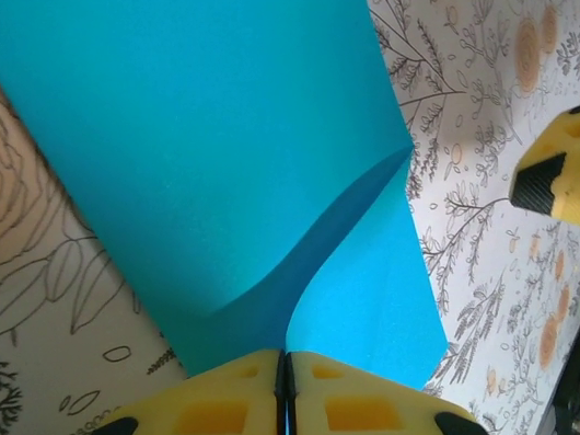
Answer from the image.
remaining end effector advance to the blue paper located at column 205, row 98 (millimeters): 25
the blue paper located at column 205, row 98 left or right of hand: left
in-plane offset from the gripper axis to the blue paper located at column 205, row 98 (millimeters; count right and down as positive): (-18, -54)
